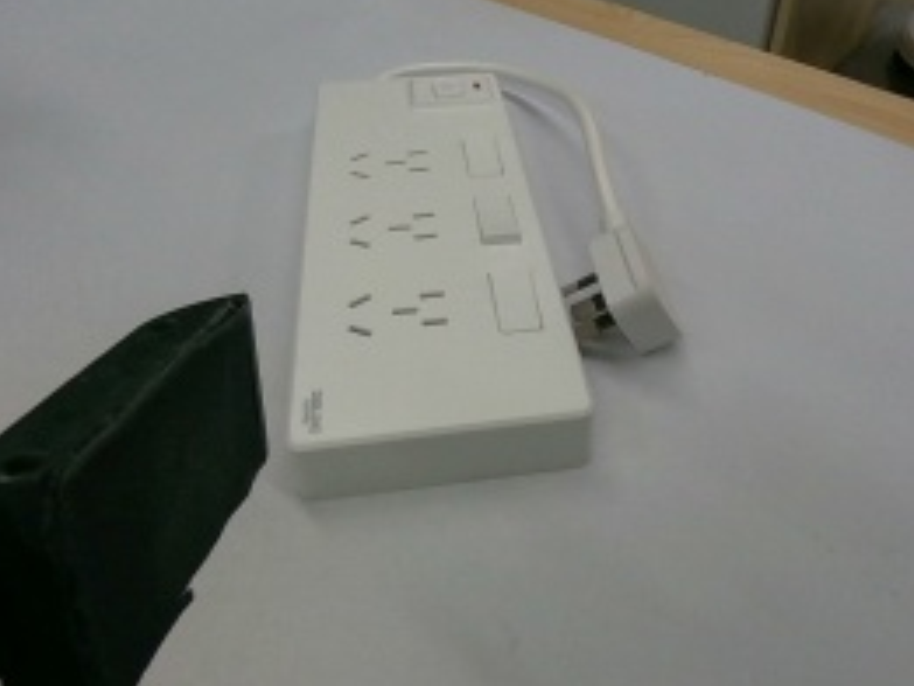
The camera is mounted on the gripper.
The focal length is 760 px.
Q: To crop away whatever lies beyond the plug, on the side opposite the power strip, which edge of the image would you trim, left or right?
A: Right
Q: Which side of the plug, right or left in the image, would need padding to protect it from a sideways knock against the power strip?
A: Left
